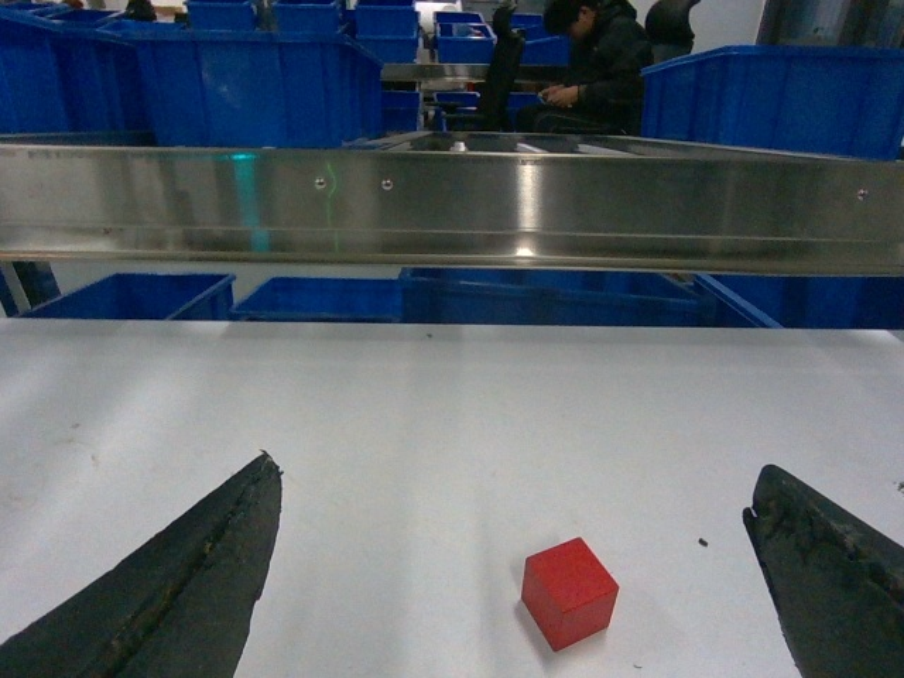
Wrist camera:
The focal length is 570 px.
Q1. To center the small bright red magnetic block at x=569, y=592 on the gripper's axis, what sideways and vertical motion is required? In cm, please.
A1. The gripper should go 4.0 cm right and 16.9 cm down.

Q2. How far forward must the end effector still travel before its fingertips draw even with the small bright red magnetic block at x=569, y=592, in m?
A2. 0.106 m or so.

